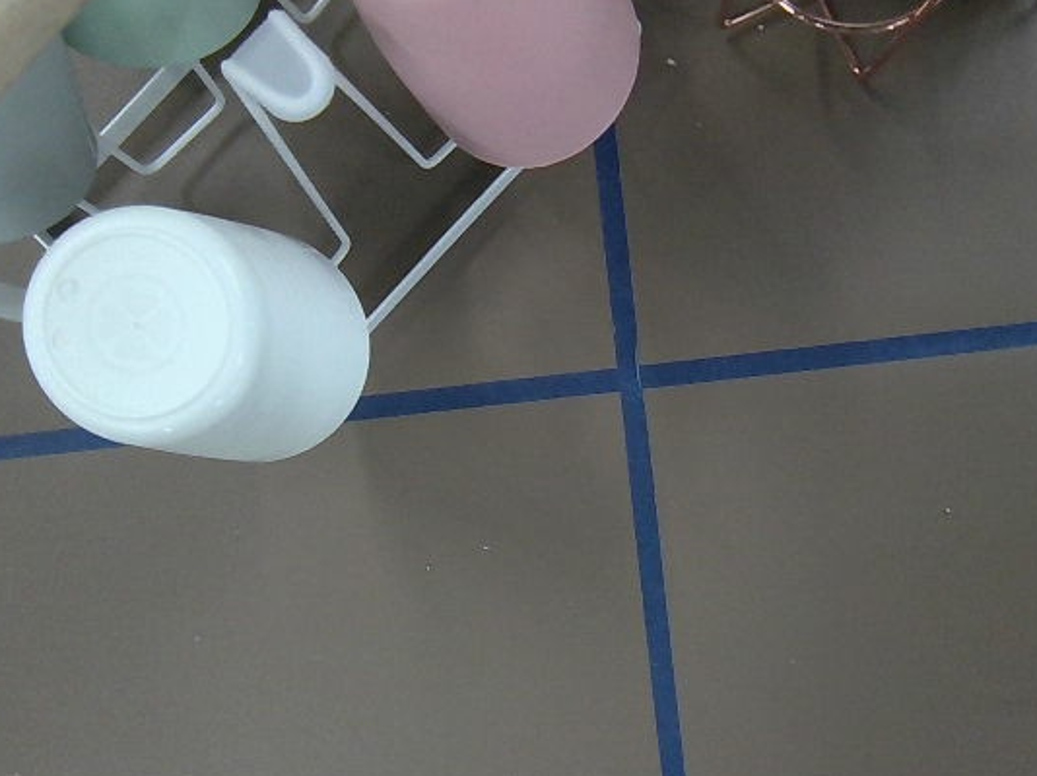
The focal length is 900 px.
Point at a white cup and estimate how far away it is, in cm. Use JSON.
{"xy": [191, 334], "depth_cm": 20.7}
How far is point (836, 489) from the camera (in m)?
0.370
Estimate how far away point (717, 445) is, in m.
0.369
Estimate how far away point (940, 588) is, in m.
0.372
